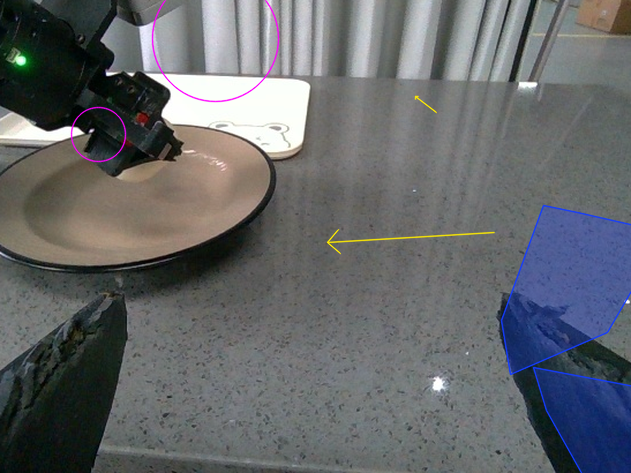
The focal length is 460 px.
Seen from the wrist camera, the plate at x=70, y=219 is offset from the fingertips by 16.2 cm left.
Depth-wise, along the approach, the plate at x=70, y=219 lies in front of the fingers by 22.9 cm.
